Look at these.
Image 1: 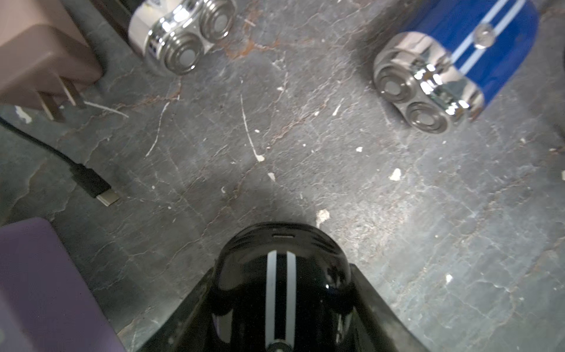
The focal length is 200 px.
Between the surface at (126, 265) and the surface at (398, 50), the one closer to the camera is the surface at (398, 50).
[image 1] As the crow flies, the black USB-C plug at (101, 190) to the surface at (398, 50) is 16.3 cm.
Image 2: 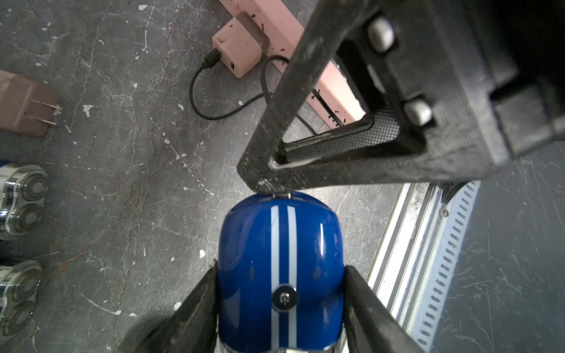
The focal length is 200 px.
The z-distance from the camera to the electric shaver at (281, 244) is 7.2 cm.
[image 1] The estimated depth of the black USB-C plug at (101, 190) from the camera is 10.4 cm.
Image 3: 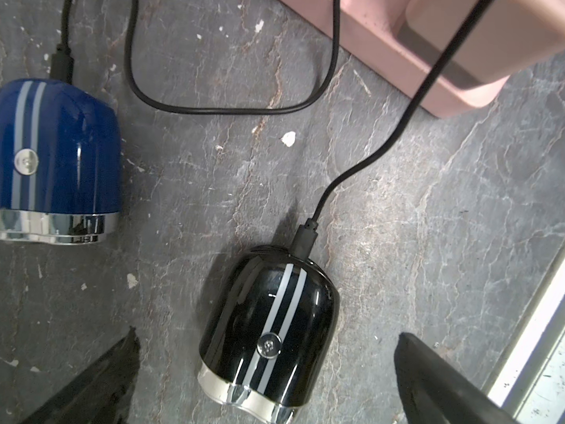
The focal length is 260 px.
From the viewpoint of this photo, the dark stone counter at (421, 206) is 14.2 cm away.
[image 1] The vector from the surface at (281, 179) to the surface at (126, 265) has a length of 10.3 cm.
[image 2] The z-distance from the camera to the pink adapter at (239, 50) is 19.6 cm.
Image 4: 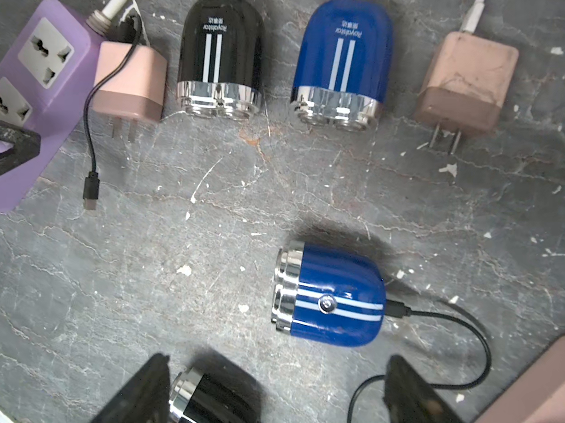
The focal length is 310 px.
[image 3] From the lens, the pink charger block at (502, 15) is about 7.3 cm away.
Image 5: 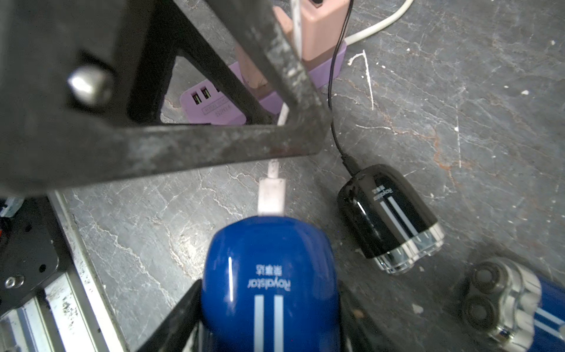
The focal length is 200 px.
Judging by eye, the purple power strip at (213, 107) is 17.3 cm from the camera.
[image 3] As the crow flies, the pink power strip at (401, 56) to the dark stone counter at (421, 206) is 6.9 cm.
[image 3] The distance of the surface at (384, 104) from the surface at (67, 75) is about 15.4 cm.
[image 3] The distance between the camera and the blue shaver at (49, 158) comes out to 10.3 cm.
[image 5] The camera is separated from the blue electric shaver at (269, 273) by 6.9 cm.
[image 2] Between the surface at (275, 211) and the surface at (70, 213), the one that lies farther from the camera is the surface at (70, 213).
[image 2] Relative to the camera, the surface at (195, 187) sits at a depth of 20.3 cm.
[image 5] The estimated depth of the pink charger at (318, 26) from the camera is 13.8 cm.
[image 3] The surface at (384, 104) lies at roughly 13.6 cm from the camera.
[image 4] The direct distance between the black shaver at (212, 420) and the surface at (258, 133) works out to 18.5 cm.
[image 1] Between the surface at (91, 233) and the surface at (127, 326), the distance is 5.7 cm.
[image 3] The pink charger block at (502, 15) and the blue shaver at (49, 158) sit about 16.1 cm from each other.
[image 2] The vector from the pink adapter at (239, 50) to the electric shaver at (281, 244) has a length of 18.9 cm.
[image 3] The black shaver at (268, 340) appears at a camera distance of 11.2 cm.
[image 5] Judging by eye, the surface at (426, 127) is 18.9 cm from the camera.
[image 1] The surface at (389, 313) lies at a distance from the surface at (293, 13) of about 14.3 cm.
